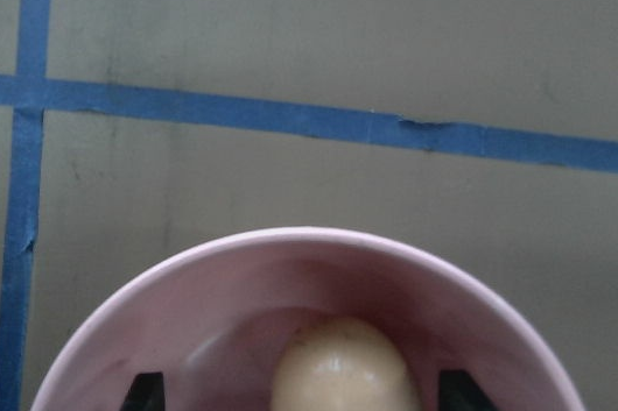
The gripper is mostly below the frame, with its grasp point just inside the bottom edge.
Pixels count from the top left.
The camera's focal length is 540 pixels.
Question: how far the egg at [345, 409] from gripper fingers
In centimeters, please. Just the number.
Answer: 2.5

